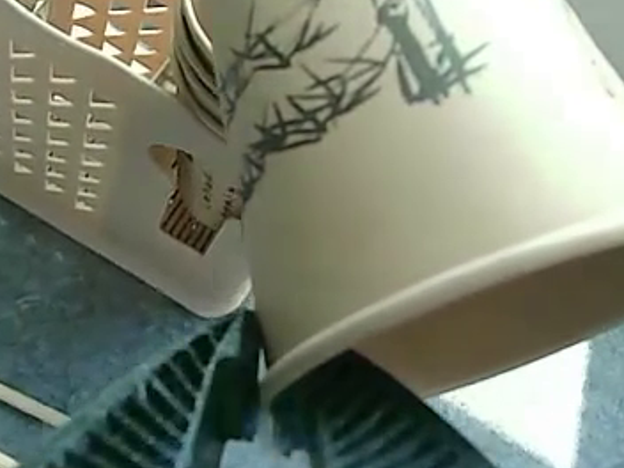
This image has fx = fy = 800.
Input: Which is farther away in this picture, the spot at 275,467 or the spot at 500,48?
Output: The spot at 275,467.
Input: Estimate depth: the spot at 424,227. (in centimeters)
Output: 9.7 cm.
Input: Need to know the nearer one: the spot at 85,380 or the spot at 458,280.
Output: The spot at 458,280.
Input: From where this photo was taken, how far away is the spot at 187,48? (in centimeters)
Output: 23.7 cm.
